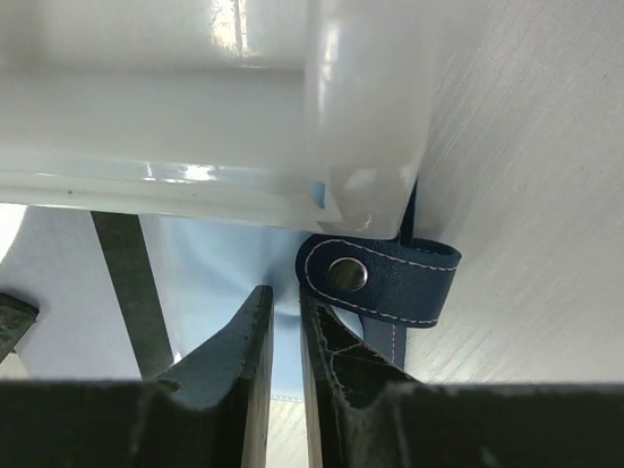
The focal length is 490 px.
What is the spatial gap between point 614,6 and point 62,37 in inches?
4.94

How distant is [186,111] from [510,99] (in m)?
0.07

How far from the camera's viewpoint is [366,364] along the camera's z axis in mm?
87

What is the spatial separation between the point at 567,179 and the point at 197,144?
88 millimetres

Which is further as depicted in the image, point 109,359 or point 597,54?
point 109,359

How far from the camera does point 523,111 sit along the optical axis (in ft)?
0.37

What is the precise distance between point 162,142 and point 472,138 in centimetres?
7.3

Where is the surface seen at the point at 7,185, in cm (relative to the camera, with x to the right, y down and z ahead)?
(-7.1, -1.1, 11.0)

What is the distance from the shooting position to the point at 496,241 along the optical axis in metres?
0.13

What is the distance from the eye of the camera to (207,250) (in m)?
0.14

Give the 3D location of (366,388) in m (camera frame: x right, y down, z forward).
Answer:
(0.008, 0.023, 0.074)

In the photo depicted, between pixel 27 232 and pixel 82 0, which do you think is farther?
pixel 27 232

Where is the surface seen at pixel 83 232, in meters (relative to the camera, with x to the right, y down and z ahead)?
(-0.071, 0.000, 0.149)

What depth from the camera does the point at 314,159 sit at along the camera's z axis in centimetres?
11.4

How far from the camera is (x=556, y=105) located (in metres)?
0.11

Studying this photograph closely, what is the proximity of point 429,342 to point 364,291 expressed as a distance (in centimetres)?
4.5

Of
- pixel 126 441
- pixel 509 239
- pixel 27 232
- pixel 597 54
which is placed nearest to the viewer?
pixel 126 441

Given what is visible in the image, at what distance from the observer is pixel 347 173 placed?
0.12 meters

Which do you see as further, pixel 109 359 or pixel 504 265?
pixel 109 359

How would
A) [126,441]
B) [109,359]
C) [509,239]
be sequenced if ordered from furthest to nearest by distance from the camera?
[109,359] > [509,239] > [126,441]

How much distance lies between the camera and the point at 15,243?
0.16 m

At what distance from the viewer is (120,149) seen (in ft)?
0.35

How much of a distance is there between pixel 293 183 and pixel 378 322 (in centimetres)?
5.3
